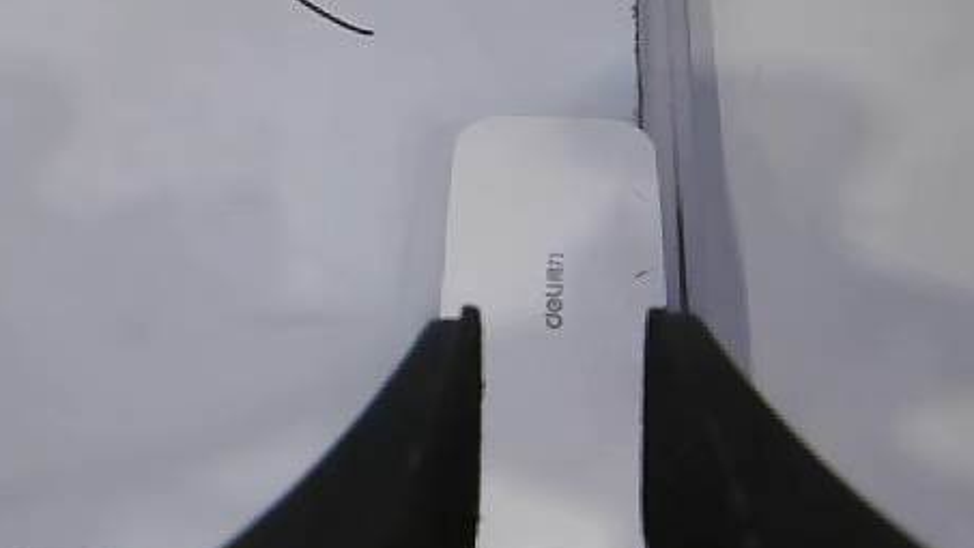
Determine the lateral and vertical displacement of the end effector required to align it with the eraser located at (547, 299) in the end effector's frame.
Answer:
0.1 cm to the left; 7.8 cm down.
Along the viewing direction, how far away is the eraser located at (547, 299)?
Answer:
28.5 cm.
